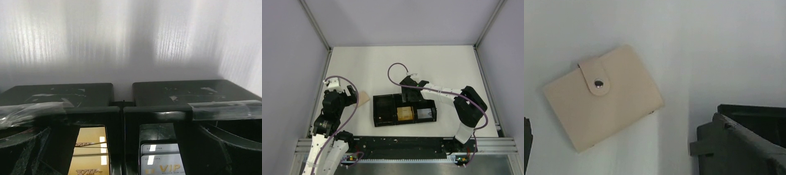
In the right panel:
the holder seen at column 604, row 96 real width (cm): 10.7
the holder seen at column 604, row 96 camera depth (cm): 33.8
